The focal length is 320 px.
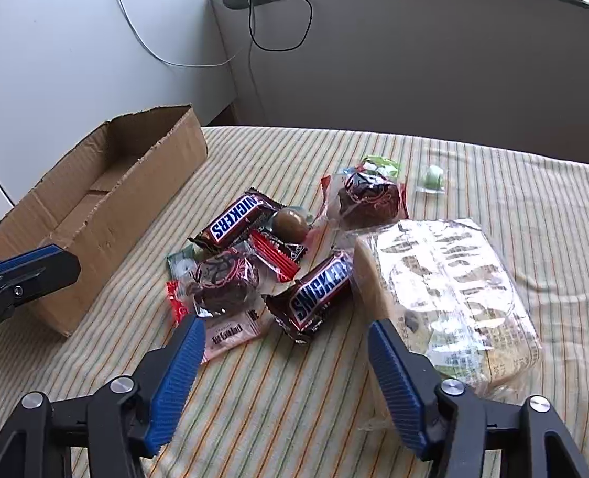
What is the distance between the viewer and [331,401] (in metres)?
0.160

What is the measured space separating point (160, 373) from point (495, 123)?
76.5 cm

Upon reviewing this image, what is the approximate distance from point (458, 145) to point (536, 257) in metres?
0.152

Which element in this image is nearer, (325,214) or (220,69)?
(325,214)

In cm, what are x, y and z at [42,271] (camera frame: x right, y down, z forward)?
(-12.2, 1.6, 12.1)

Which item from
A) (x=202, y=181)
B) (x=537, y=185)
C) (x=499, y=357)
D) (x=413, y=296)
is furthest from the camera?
(x=202, y=181)

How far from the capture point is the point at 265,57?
677 mm

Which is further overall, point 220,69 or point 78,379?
point 220,69

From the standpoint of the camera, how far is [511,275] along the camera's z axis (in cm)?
19.1

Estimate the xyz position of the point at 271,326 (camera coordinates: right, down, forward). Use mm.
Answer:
(-15, 55, 199)

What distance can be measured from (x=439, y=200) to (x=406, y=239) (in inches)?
4.03

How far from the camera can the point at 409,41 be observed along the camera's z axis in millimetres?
540

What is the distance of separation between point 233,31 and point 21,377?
779mm

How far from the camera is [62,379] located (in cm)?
18.1

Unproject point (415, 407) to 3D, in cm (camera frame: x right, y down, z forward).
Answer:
(3.0, 4.1, 6.8)

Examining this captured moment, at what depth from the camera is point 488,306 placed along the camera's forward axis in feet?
0.444

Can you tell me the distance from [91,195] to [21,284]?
28.4 centimetres

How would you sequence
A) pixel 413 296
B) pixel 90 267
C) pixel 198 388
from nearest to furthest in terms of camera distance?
pixel 413 296
pixel 198 388
pixel 90 267

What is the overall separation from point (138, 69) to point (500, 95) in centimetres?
73.1

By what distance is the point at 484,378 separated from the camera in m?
0.113

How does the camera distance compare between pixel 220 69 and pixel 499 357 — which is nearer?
pixel 499 357

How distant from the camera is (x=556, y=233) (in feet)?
0.669

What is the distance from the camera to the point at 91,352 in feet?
0.649
